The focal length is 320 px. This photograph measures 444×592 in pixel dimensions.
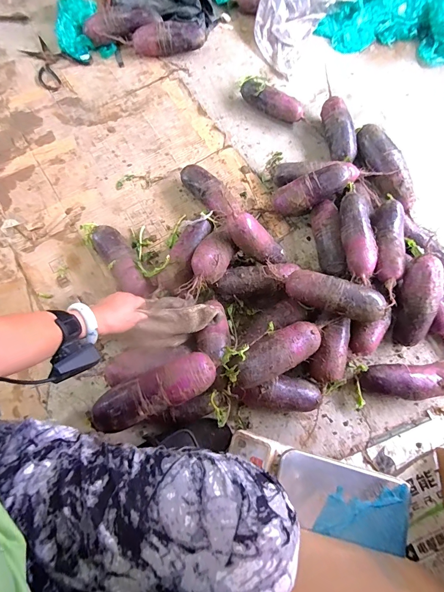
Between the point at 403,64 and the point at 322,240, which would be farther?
the point at 403,64

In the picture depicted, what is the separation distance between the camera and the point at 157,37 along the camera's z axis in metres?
0.909

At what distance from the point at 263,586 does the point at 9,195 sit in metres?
0.939

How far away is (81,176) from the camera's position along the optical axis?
2.765 feet

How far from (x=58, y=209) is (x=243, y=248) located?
487 millimetres

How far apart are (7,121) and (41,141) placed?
0.120 m

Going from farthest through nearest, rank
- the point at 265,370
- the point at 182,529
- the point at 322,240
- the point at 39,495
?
the point at 322,240, the point at 265,370, the point at 39,495, the point at 182,529

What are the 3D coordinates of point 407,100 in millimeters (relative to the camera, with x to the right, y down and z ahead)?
(537, -565, 927)

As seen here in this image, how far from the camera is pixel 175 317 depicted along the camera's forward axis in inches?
25.26

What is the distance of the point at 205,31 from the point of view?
95.4 centimetres

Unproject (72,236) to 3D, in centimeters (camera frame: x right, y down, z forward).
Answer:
(-36.7, -14.7, 78.6)

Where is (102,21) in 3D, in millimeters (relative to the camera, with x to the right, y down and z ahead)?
(-353, -808, 941)

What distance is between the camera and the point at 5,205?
0.807m

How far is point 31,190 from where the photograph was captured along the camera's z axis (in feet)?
2.710

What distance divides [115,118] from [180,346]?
2.254ft

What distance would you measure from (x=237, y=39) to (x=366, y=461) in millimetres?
1216

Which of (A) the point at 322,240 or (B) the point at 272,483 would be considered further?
(A) the point at 322,240

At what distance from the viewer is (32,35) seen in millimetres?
1013

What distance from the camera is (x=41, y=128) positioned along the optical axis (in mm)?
892

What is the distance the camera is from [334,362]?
2.062ft

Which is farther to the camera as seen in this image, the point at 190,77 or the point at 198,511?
the point at 190,77

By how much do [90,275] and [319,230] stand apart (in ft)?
1.818

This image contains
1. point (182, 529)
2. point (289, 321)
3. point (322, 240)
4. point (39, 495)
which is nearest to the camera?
point (182, 529)
